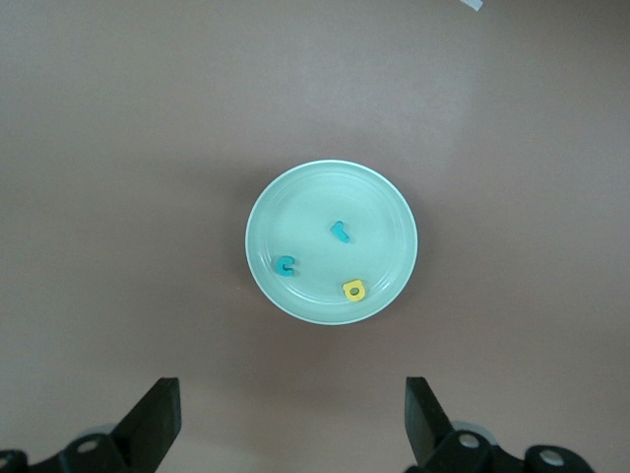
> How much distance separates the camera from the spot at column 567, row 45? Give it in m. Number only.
0.395
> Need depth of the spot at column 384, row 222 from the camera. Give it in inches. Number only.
17.8
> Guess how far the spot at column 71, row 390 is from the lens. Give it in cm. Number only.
54.9
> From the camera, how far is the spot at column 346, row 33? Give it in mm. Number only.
402
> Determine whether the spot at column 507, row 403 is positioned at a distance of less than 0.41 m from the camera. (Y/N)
N
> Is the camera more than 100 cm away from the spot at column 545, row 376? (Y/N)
N
